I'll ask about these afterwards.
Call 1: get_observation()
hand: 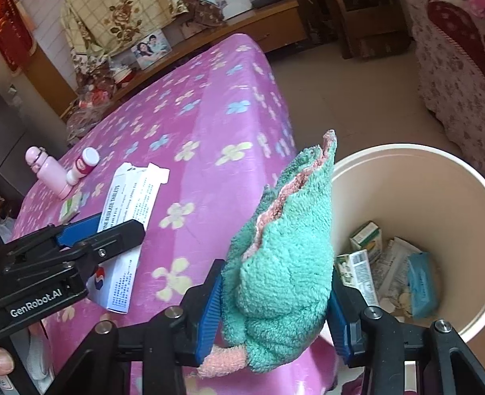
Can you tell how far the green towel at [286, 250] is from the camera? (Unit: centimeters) ~9.5 cm
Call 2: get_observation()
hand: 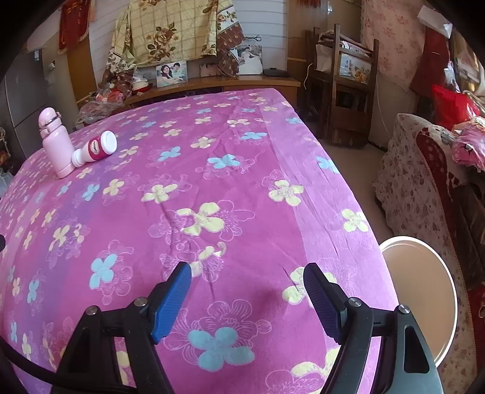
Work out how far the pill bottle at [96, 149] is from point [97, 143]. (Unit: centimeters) ~1.1 cm
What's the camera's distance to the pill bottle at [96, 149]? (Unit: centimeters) ~25.2 cm
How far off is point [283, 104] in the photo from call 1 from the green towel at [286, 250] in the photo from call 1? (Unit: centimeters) ~64.4 cm
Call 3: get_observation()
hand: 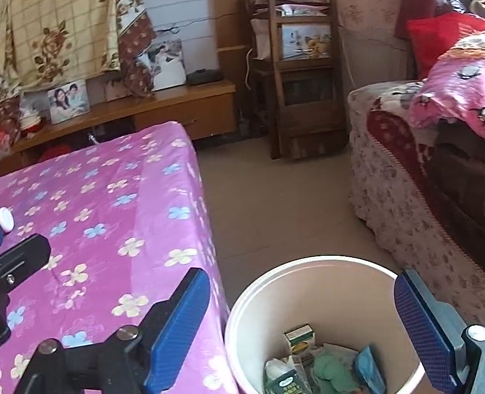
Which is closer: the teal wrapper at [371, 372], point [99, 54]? the teal wrapper at [371, 372]
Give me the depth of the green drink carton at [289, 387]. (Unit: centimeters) ~40.8 cm
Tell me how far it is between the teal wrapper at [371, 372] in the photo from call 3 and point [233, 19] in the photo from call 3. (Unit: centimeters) ~183.2 cm
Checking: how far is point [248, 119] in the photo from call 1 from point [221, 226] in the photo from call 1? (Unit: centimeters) ~16.1 cm
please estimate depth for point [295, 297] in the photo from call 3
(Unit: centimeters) ~46.8 cm
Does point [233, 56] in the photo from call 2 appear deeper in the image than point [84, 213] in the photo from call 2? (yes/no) yes
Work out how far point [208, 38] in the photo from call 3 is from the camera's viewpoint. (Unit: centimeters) ~163.6 cm
